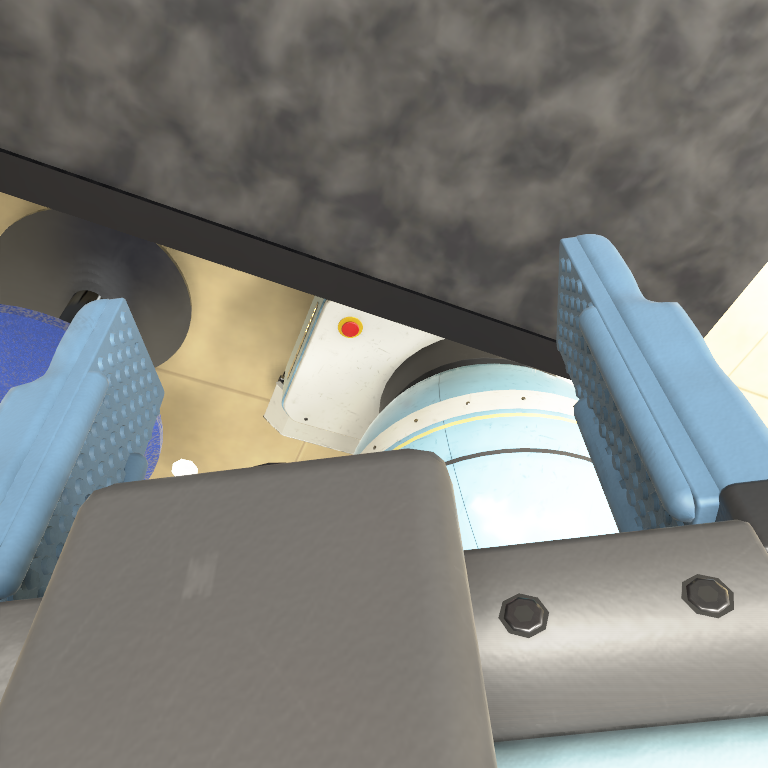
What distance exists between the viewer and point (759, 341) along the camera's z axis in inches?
63.69

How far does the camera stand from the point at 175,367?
5.250ft

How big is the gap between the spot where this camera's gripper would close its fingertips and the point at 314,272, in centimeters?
38.4

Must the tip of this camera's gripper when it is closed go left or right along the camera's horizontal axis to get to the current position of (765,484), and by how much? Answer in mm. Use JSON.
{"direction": "right", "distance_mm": 56}

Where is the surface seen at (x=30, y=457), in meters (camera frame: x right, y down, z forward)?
(-0.058, 0.012, 0.112)

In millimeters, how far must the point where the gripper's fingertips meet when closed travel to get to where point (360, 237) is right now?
376

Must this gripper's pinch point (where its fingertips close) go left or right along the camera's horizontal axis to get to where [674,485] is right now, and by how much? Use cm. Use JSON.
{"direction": "right", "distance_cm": 4.7}

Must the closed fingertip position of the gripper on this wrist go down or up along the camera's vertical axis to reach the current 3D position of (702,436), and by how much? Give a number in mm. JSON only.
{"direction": "down", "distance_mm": 22}

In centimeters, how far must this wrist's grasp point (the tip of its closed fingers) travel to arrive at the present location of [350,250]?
38.0

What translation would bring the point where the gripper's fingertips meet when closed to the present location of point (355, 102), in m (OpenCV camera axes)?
(-0.011, -0.174, 0.302)

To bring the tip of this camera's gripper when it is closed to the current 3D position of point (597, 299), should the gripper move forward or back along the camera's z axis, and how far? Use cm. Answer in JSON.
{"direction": "back", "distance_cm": 3.1}

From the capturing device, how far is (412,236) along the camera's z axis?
522 mm

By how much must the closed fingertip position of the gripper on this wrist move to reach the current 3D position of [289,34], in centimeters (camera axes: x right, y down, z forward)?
(-5.1, -20.6, 27.5)

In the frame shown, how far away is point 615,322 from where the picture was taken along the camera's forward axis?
0.120 m

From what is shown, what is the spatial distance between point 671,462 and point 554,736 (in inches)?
1.81

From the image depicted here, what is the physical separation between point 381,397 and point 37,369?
0.639 meters

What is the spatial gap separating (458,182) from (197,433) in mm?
1367

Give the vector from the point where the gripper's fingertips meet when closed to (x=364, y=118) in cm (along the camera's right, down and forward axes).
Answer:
(-0.5, -16.6, 30.9)

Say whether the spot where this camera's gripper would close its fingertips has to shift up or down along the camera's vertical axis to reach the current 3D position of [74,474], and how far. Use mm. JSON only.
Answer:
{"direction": "down", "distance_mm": 30}

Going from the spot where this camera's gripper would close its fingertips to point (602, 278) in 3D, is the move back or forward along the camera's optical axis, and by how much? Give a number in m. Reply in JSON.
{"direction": "back", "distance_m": 0.027}
